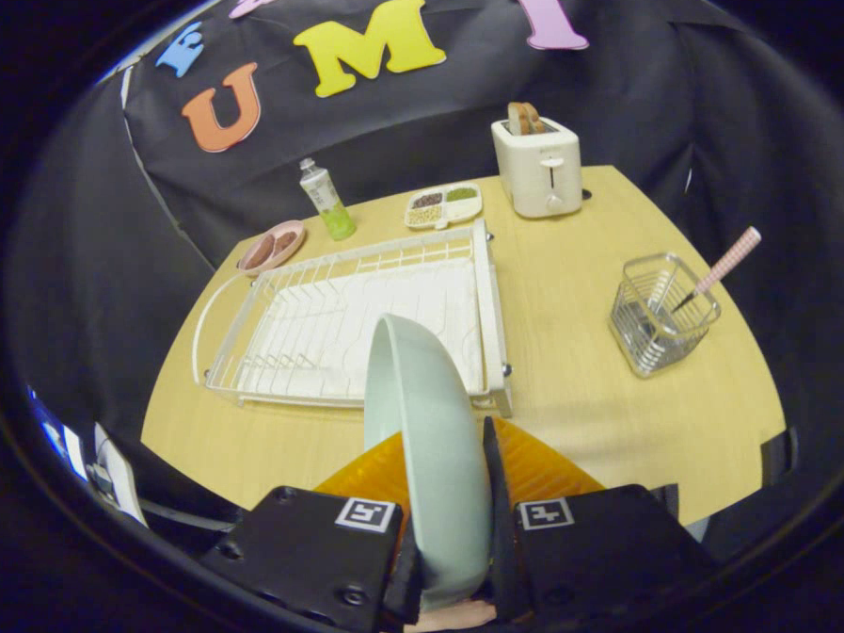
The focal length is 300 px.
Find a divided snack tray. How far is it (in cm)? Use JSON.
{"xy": [443, 206], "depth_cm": 61.0}
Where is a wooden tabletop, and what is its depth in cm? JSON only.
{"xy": [567, 352], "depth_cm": 32.3}
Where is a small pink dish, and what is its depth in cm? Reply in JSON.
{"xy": [273, 245], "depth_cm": 66.5}
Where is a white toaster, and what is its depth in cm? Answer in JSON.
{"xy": [538, 167], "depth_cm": 42.7}
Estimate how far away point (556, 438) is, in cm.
25.3
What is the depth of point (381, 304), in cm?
43.4
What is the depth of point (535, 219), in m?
0.539
